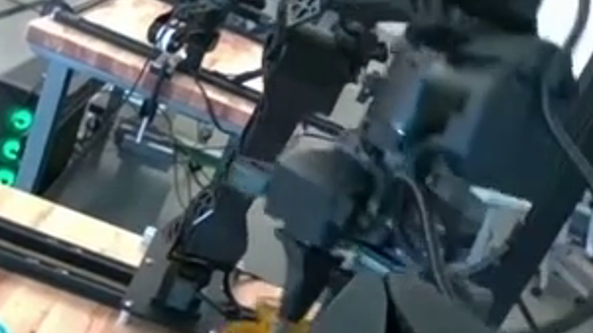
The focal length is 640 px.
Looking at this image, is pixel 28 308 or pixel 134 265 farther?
pixel 134 265

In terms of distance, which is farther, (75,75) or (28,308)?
(75,75)

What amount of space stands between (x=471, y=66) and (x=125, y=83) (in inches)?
60.92

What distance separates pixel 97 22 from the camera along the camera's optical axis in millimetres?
1989

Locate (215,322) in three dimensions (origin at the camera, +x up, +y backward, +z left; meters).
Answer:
(-0.196, -0.803, 0.100)

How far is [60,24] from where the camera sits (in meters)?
1.825

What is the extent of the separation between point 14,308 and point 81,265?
11.6cm

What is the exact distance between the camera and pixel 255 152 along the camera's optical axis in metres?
0.649

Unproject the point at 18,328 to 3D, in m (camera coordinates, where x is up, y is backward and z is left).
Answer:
(-0.174, -0.692, 0.297)

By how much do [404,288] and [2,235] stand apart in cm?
81.9

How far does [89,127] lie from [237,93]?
131.0cm

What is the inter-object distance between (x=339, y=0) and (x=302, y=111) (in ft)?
0.406

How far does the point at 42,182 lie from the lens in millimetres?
2042

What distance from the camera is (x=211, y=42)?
6.158 ft

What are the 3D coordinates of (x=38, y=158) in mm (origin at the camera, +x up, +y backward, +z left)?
(21, -1878, 739)

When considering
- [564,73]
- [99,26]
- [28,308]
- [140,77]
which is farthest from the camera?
[99,26]

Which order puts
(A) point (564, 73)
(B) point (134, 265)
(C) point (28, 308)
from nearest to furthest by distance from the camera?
(A) point (564, 73) < (C) point (28, 308) < (B) point (134, 265)

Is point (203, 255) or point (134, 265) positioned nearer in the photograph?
point (203, 255)

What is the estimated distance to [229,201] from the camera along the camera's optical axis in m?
0.714

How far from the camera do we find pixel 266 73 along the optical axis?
611 millimetres

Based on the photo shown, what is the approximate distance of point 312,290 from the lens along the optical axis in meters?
0.400

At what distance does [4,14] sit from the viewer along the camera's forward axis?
4693 millimetres

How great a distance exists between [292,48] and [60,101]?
140.3cm
